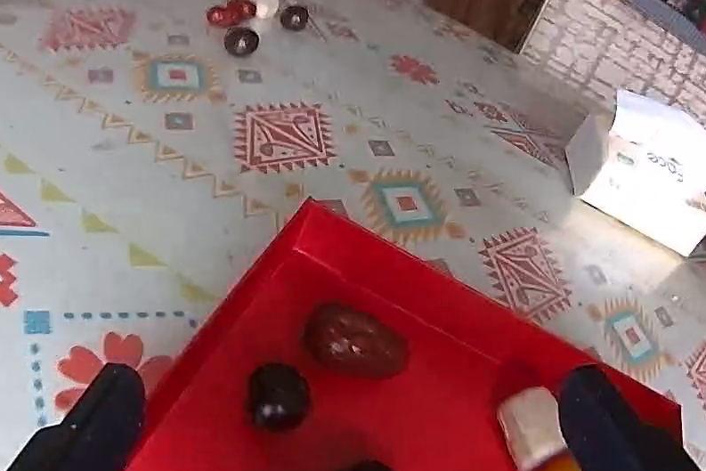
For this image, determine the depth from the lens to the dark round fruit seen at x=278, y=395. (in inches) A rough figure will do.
8 in
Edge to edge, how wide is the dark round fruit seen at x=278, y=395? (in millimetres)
24 mm
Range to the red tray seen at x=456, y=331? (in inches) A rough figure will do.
11 in
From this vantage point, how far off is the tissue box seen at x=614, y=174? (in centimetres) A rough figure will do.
42 cm
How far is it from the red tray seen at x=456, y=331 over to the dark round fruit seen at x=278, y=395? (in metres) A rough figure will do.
0.11 m
